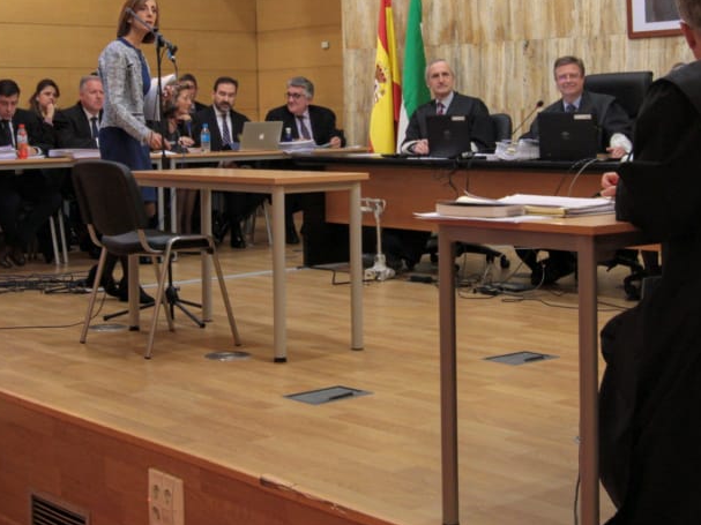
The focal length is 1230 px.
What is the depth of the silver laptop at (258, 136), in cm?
749.2
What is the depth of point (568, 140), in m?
5.78
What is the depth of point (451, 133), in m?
6.24
